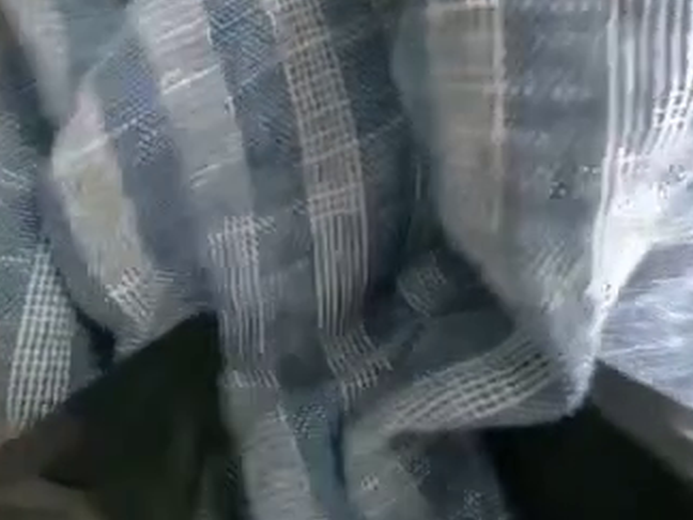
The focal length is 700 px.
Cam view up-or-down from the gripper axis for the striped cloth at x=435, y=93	up
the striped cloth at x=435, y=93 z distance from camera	7.1 cm
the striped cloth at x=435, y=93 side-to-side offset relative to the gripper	0.6 cm right
